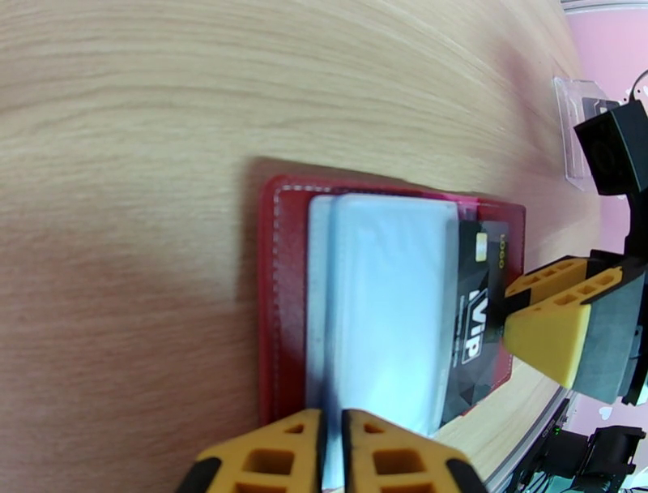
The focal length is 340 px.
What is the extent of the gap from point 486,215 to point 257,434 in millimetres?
121

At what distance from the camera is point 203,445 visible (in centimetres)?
7.6

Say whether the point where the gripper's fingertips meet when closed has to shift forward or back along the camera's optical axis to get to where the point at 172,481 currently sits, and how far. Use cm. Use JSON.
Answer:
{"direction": "back", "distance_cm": 2.0}

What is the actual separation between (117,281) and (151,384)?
2.6cm

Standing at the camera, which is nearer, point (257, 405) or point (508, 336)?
point (257, 405)

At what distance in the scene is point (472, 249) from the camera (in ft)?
0.408

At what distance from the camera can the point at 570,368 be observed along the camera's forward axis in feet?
0.325

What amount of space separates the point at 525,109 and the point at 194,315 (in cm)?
22.5

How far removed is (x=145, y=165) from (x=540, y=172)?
0.777 ft

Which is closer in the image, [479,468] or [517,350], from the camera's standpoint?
[517,350]

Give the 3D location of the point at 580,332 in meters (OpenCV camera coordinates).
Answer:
(0.095, 0.029, 0.097)

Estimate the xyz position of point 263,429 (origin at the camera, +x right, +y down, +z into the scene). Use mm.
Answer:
(-16, 43, 75)

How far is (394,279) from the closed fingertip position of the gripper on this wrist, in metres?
0.045

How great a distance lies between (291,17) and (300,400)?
110 mm

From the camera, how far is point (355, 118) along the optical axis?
98mm

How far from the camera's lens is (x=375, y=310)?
0.096 meters

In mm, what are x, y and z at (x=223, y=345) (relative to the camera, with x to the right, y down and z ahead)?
(-25, 22, 79)

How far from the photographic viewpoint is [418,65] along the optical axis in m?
0.114

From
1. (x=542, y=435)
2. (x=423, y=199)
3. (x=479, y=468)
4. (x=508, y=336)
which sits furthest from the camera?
(x=542, y=435)

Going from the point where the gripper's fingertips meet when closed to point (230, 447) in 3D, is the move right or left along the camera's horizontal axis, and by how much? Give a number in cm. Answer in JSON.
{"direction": "left", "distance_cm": 2.4}

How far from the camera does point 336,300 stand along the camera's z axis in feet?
0.288

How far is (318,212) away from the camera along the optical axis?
8.4cm

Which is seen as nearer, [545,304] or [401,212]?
[401,212]

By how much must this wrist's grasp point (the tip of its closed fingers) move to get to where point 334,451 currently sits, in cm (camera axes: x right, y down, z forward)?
(0.0, 1.4, 0.3)

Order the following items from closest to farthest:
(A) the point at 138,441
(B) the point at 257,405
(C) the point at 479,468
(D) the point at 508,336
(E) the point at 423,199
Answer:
(A) the point at 138,441
(B) the point at 257,405
(E) the point at 423,199
(D) the point at 508,336
(C) the point at 479,468

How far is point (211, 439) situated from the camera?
3.04 inches

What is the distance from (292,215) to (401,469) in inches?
2.73
